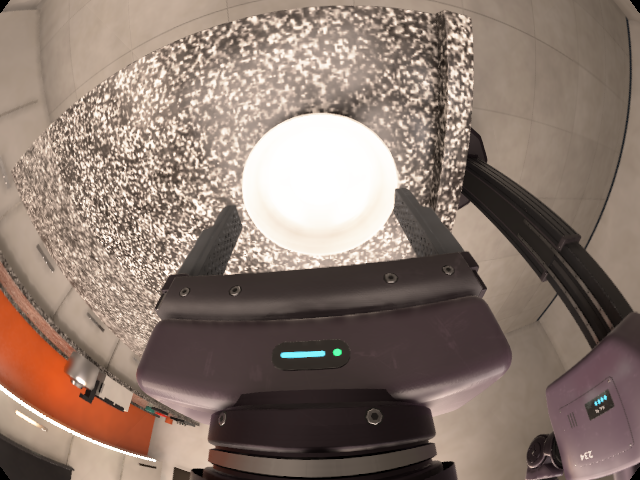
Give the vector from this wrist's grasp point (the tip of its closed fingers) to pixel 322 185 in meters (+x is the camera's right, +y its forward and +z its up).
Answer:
(0.006, 0.141, 0.049)

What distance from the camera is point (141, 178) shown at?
285 millimetres

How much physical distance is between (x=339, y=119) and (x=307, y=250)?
0.559 feet

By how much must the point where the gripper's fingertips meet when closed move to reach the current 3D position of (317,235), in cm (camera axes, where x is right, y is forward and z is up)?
(0.0, 16.5, -1.6)

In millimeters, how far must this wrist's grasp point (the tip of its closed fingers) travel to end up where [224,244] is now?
66

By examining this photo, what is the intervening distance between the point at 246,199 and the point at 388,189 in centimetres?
16.8

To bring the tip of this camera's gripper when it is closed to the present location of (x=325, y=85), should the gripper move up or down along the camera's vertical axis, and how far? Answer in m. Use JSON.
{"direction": "up", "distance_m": 0.156}

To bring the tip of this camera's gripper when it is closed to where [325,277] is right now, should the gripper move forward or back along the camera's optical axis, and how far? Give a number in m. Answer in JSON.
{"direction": "back", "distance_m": 0.087}

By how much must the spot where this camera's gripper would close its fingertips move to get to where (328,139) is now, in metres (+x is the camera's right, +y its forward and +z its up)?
(0.013, 0.099, 0.096)

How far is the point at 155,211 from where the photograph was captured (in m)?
0.32

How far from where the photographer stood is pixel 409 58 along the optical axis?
8.23 inches

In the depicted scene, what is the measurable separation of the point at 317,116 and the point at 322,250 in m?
0.17

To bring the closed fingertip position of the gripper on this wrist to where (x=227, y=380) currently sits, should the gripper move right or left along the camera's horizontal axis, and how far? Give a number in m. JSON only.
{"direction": "left", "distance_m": 0.019}

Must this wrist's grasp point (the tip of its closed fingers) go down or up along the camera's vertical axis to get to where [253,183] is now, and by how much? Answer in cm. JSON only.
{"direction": "up", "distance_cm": 4.5}

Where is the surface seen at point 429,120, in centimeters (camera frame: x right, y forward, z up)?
(14.2, 25.6, 15.4)

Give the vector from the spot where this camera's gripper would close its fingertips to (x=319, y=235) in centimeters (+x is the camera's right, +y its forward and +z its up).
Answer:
(0.2, 16.5, -1.6)

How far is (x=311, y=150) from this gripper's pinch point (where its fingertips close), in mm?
141

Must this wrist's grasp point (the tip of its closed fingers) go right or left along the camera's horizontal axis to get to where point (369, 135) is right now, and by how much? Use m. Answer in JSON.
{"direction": "right", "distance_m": 0.055}

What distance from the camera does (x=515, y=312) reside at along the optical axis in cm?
232.3

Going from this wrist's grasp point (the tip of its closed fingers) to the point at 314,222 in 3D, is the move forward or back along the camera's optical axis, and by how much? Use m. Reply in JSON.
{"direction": "forward", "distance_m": 0.165}
